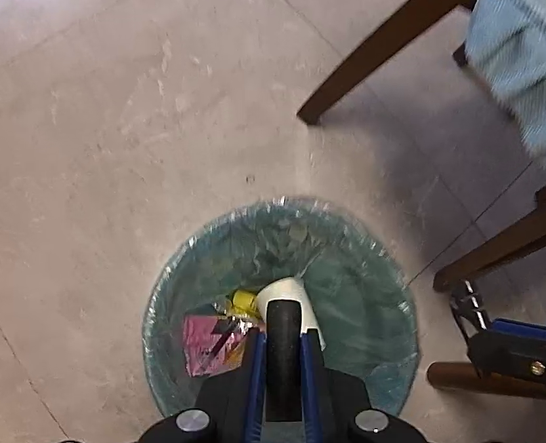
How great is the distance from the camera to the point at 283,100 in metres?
0.703

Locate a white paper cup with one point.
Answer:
[289, 291]

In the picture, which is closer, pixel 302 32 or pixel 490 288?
pixel 490 288

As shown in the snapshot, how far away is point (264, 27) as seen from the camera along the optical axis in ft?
2.462

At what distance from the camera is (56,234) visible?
573 mm

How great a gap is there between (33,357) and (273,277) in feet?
1.291

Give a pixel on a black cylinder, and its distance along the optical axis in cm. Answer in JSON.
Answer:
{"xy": [283, 364], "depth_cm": 11.2}

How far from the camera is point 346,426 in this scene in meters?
0.078

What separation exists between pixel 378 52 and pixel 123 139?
1.382 ft

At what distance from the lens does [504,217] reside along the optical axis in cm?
72.2

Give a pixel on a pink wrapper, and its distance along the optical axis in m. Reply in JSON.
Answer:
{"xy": [205, 346], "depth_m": 0.505}

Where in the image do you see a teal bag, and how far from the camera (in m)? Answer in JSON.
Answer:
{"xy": [170, 293], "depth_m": 0.336}

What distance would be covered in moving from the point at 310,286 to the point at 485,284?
41.8 cm

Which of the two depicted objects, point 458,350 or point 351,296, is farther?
point 458,350

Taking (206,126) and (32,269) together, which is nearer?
(32,269)

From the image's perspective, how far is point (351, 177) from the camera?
2.237 ft

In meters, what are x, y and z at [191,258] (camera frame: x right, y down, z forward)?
(-0.071, 0.032, 0.347)

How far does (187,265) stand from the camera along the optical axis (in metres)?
0.346

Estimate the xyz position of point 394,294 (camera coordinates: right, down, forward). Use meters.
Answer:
(0.110, 0.065, 0.349)

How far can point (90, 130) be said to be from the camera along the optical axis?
2.065ft

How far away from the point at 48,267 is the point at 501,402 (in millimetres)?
835
